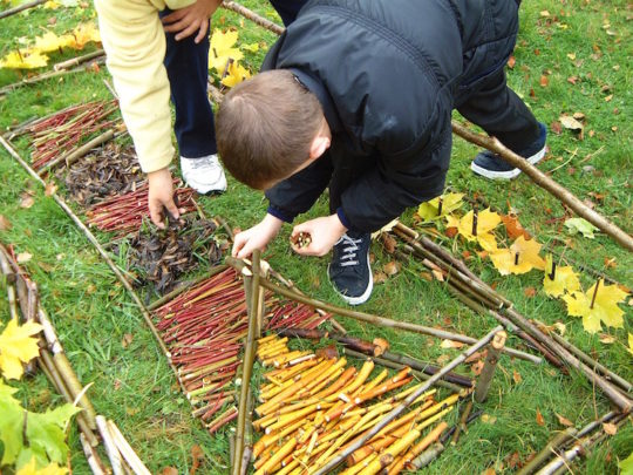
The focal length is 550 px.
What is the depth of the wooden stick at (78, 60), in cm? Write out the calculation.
Edges: (53, 69), (104, 52)
Real span ≈ 36.6 cm
Span in pixels = √((104 − 53)² + (69 − 52)²) = 54 px
Depth = focal length × real span ÷ span in pixels = 550 × 36.6 ÷ 54 = 372.8 cm
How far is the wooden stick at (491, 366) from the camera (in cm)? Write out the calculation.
Edges: (502, 330), (477, 402)
Real span ≈ 28.6 cm
Span in pixels = √((502 − 477)² + (402 − 330)²) = 76 px
Depth = focal length × real span ÷ span in pixels = 550 × 28.6 ÷ 76 = 207.0 cm
